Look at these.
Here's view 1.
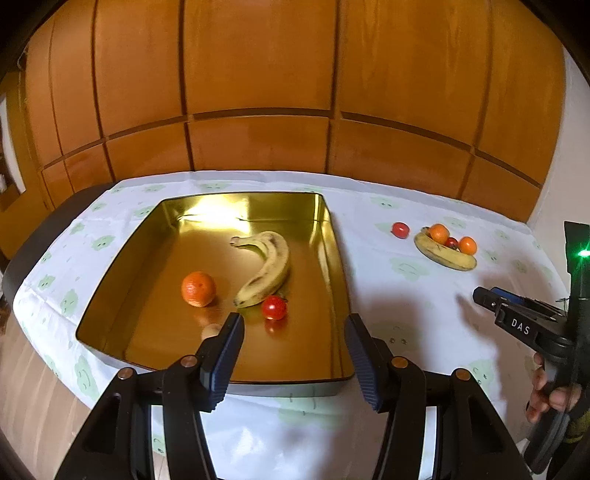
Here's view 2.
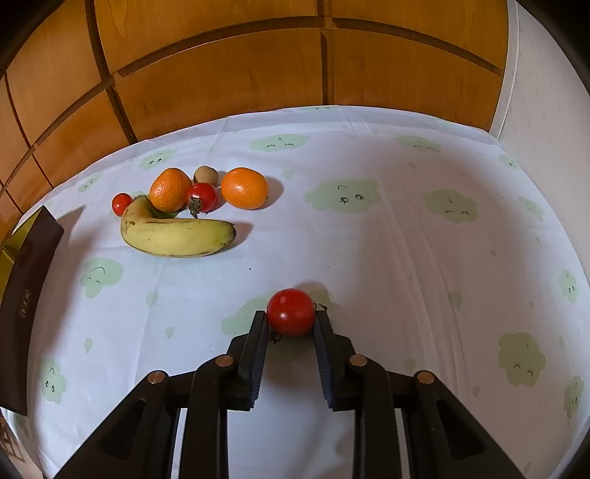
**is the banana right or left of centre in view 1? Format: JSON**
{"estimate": "right"}

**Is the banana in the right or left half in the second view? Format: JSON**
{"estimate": "left"}

